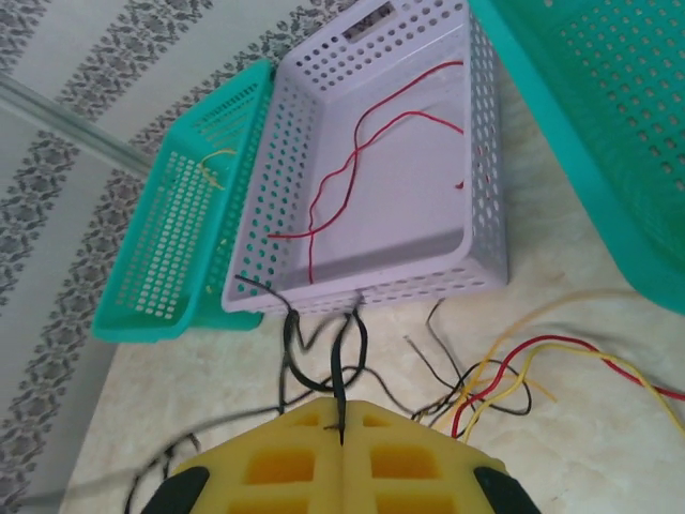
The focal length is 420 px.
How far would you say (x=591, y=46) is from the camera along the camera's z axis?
331 mm

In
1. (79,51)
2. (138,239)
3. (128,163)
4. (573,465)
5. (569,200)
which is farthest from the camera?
(128,163)

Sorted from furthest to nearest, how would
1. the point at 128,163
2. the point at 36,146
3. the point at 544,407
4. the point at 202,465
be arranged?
the point at 128,163, the point at 36,146, the point at 544,407, the point at 202,465

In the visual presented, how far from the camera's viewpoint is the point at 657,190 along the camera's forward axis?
261 mm

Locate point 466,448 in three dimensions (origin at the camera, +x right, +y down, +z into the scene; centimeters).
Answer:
(2.0, 3.1, 6.9)

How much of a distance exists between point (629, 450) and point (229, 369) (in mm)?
392

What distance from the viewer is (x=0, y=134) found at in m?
0.695

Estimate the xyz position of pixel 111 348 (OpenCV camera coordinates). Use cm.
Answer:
(-43.5, 16.4, 78.7)

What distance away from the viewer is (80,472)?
0.642 m

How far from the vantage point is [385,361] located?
0.352 metres

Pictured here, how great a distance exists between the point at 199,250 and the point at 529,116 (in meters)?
0.488

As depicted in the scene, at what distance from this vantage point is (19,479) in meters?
0.665

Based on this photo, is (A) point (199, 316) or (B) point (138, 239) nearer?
(A) point (199, 316)

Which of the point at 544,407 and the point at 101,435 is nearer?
the point at 544,407

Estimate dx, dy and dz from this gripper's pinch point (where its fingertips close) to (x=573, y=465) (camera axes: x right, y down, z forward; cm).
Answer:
(13.1, 8.1, 14.6)

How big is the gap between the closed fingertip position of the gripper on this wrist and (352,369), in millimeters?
284

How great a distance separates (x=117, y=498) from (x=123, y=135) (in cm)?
64.9

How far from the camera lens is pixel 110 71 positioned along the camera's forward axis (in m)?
0.674

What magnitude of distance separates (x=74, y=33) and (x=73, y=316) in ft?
1.512

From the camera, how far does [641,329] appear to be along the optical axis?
242mm

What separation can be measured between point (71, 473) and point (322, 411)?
0.852m

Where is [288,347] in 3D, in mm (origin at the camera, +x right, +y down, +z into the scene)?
(-54, 86, 421)

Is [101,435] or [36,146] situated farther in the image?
[36,146]

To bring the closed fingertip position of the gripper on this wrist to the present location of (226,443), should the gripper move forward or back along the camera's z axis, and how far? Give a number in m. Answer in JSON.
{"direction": "back", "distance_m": 0.022}

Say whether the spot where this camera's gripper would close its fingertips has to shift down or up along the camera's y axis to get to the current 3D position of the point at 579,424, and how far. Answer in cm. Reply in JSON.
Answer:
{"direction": "down", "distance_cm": 6.0}

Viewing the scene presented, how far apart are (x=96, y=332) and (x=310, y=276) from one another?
282 mm

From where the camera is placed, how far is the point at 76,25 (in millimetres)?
598
